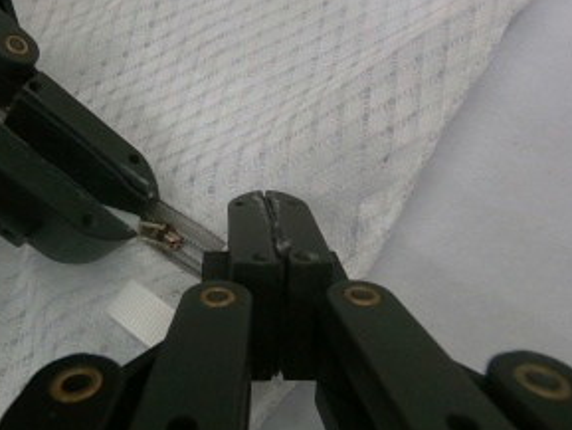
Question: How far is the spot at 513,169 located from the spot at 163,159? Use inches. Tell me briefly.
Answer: roughly 3.8 inches

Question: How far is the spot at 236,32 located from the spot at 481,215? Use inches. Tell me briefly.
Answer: roughly 3.7 inches

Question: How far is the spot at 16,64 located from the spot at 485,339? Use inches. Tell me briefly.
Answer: roughly 5.0 inches

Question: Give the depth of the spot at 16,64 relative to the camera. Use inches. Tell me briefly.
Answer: Approximately 3.8 inches.

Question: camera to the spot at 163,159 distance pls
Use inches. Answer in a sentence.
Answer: The depth is 4.9 inches.

